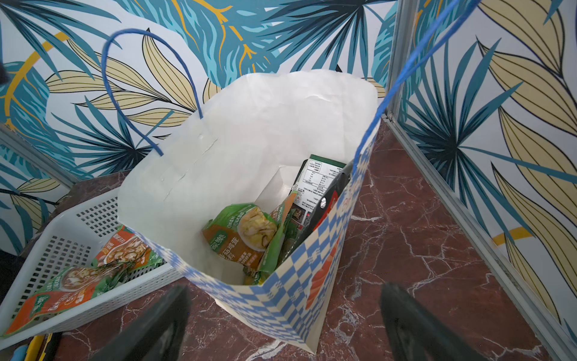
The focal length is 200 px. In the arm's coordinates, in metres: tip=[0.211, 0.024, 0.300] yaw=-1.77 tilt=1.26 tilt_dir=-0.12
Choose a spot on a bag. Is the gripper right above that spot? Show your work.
Bag: pixel (218, 150)
Where the gripper would land: below the image
Gap right in the image ≈ -0.125 m
Gap up in the image ≈ 0.224 m
Image right, in the arm's axes = (cos(yaw), sin(yaw)) = (cos(-1.77), sin(-1.77)) = (-0.198, -0.980)
Image up, in the arm's axes = (-sin(yaw), cos(yaw)) = (0.980, -0.198)
Move = gap right · image right + gap up · image up = -0.125 · (-0.198, -0.980) + 0.224 · (0.980, -0.198) = (0.244, 0.078) m
New position = tip + move = (0.211, 0.024) + (0.244, 0.078) = (0.455, 0.102) m
Distance to move = √(0.244² + 0.078²) = 0.256 m
Lined up (within 0.02 m)? 0.256 ≥ 0.02, so no
